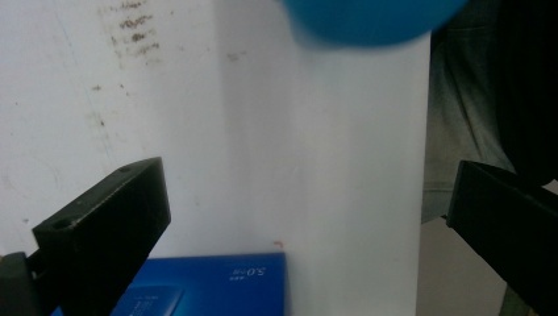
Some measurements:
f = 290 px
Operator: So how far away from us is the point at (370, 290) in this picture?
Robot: Approximately 31.6 cm.
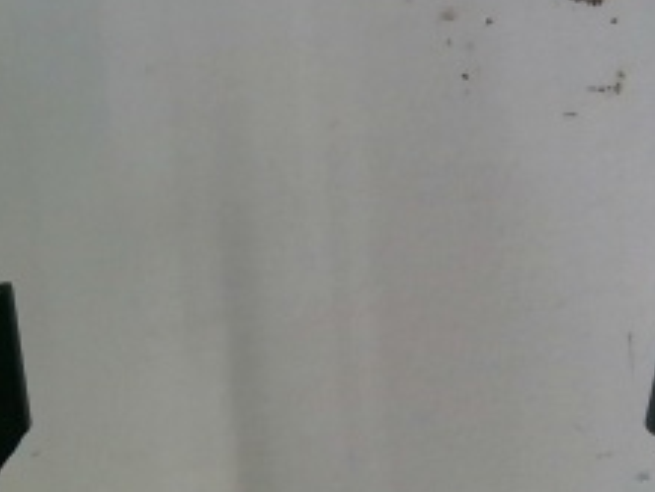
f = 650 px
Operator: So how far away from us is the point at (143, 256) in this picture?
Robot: Approximately 21.9 cm.
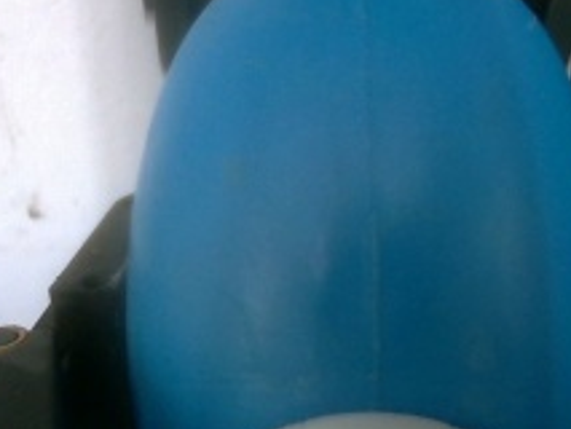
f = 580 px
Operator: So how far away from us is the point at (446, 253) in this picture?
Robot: Approximately 6.6 cm.
